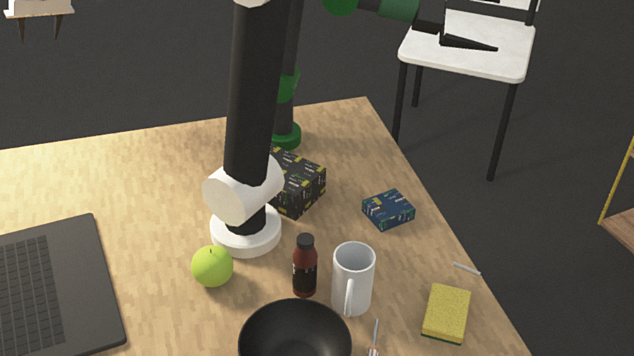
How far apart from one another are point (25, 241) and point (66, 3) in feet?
1.571

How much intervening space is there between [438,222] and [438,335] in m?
0.289

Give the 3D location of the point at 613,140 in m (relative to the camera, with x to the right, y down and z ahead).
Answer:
(1.214, -0.155, 2.739)

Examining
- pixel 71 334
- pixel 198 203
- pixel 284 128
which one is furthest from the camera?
pixel 284 128

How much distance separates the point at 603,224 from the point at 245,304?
162.4 centimetres

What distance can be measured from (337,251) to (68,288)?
48.0cm

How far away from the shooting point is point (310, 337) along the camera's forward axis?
3.660ft

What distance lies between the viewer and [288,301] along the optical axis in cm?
112.0

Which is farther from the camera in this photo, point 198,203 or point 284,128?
point 284,128

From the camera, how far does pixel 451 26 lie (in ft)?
8.134

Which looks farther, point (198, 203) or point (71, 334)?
point (198, 203)

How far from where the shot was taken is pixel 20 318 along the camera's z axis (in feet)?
3.679

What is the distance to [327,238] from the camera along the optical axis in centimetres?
130.2

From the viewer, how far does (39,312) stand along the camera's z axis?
1.131m

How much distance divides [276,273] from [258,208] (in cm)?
12.7

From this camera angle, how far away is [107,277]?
1.195 m

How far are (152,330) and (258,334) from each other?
0.183 meters

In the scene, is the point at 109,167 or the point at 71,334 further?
the point at 109,167

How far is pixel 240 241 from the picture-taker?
1240 mm

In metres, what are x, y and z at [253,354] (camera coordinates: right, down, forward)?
(-0.102, 0.284, 1.071)

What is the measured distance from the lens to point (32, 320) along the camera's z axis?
1.119 meters

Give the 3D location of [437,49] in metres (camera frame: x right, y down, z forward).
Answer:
(0.424, -0.454, 2.347)

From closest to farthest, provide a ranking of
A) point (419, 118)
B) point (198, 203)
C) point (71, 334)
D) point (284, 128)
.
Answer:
point (71, 334) < point (198, 203) < point (284, 128) < point (419, 118)
